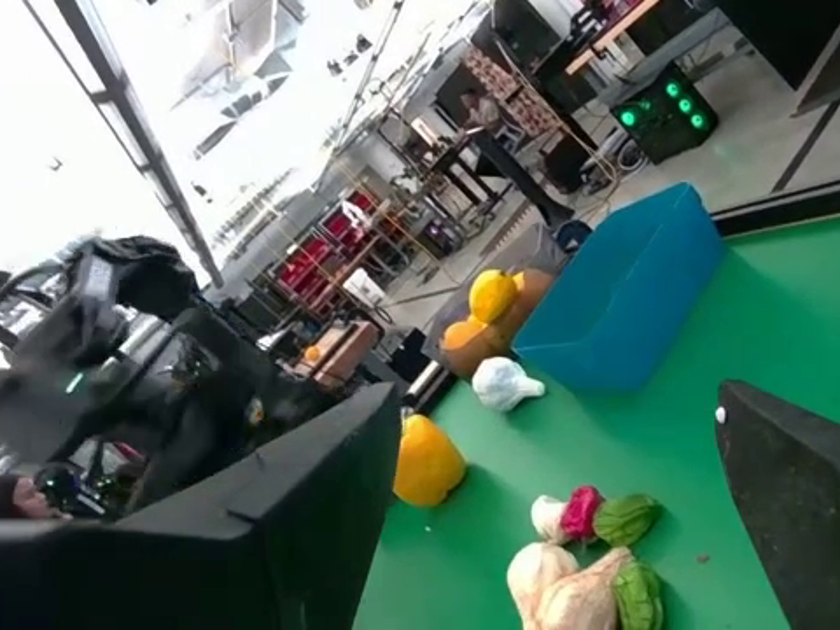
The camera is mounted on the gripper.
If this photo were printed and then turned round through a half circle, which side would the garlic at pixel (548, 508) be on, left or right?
left

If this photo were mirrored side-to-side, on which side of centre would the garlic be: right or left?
left

